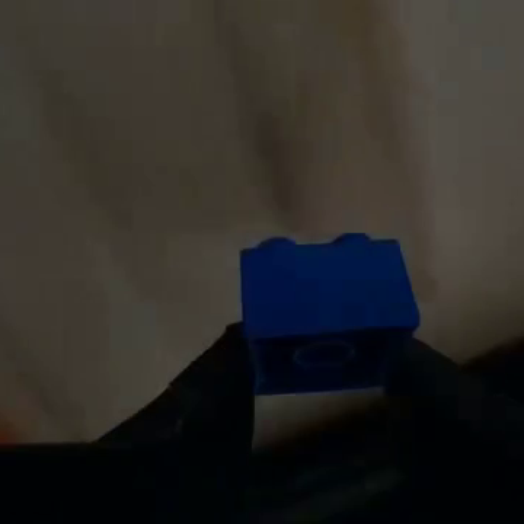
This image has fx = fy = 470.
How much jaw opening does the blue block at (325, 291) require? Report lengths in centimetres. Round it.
3 centimetres
